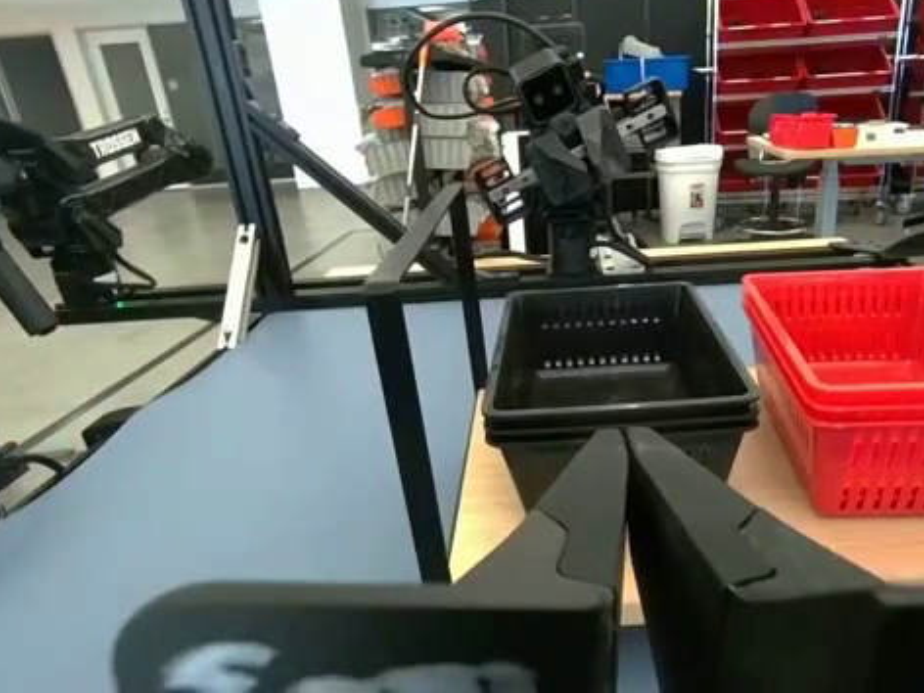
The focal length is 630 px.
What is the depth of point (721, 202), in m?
4.164
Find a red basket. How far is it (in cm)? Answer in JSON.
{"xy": [766, 16], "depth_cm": 396.7}
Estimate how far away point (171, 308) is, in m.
0.766
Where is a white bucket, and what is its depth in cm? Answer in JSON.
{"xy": [688, 165], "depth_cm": 392.5}
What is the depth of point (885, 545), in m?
0.258
